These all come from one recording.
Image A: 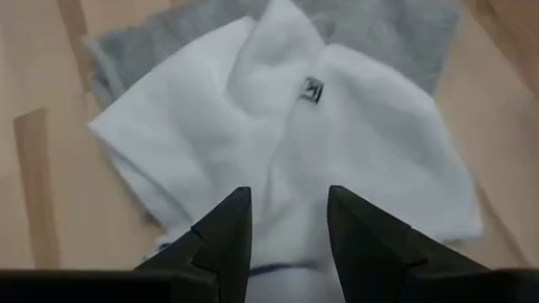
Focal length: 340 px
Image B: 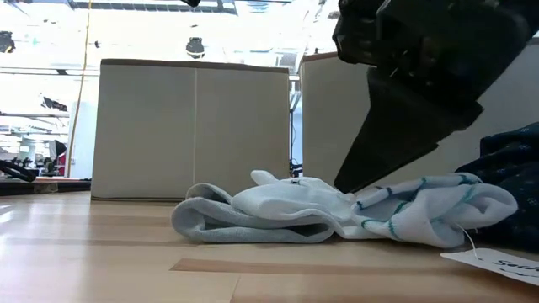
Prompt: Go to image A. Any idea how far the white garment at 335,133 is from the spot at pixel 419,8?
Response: Approx. 7.2 centimetres

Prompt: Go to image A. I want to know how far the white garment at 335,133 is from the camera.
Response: Approx. 12.6 centimetres

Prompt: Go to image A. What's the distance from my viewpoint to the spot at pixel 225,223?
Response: Approx. 7.8 centimetres

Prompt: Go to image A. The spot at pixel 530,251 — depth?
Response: Approx. 12.5 centimetres

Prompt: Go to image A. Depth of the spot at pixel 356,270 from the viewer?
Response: Approx. 8.4 centimetres

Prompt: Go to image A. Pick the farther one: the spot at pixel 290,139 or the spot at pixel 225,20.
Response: The spot at pixel 225,20

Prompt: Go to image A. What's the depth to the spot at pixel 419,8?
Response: Approx. 14.7 centimetres

